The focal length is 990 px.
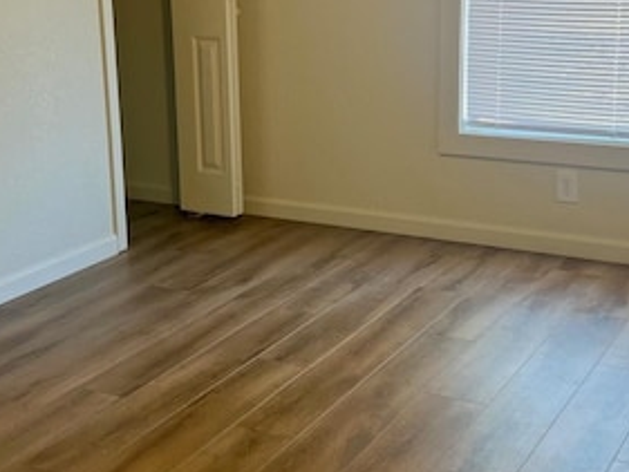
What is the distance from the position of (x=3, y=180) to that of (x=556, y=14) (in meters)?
2.29

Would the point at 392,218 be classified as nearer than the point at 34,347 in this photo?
No

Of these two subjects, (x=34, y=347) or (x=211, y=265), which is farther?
(x=211, y=265)

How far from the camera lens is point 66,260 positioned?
13.4 ft

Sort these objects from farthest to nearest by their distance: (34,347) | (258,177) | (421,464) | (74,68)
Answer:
(258,177), (74,68), (34,347), (421,464)

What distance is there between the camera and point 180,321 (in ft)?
11.8

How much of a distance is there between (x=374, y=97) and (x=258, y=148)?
692 mm

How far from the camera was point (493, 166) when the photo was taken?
428cm

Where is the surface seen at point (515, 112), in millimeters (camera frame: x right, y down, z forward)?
(853, -526, 4220)

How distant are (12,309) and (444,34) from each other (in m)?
2.10

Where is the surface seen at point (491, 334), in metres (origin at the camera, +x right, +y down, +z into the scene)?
(0.60, 0.33, 3.42)

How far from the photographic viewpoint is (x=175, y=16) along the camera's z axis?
4.63m

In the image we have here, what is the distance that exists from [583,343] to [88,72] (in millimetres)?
2205

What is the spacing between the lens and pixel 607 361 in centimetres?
320

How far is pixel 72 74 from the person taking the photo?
13.0 ft

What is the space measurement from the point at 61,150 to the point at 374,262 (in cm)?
137

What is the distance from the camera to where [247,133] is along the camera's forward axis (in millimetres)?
4850

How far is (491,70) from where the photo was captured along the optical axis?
4.22 m

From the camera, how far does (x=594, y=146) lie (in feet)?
13.3

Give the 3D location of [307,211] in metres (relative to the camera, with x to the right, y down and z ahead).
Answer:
(-0.03, -0.12, 4.79)

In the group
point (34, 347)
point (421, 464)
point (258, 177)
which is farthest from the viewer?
point (258, 177)

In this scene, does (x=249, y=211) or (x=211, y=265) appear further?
(x=249, y=211)

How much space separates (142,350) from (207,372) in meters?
0.30
